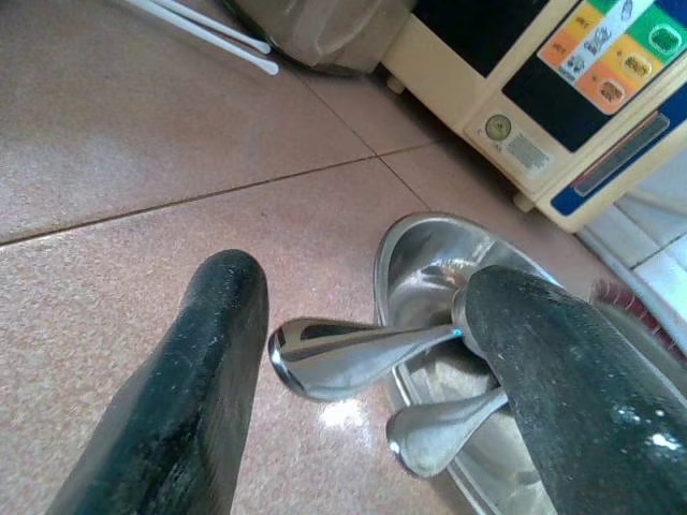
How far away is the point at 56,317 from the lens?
11.5 centimetres

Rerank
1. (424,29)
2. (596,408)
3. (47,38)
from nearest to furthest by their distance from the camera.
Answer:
(596,408), (47,38), (424,29)

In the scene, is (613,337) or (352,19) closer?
(613,337)

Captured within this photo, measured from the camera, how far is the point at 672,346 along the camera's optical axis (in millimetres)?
402

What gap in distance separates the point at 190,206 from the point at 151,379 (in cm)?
11.7

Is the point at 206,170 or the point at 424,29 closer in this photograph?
the point at 206,170

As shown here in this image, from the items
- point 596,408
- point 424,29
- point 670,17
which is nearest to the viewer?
point 596,408

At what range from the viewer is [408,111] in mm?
381

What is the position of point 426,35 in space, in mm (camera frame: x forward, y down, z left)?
(340, -174, -65)

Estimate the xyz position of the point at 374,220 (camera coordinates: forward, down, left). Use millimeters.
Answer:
(236, -19, -16)

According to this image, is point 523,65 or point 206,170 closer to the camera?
point 206,170

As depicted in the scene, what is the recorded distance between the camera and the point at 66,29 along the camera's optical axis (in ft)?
0.644

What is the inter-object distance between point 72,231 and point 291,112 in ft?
0.530

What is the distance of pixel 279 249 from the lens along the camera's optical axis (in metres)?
0.179

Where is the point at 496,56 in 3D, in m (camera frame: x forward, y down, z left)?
(0.319, -0.148, -0.113)

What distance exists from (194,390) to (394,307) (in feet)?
0.426

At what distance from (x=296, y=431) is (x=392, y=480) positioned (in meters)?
0.035

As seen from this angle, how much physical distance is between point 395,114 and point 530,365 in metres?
0.317

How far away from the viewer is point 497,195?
37.3 centimetres

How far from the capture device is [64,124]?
0.524 feet

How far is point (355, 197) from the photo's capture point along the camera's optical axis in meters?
0.240

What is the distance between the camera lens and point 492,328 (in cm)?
9.1

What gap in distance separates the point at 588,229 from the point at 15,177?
1.681ft
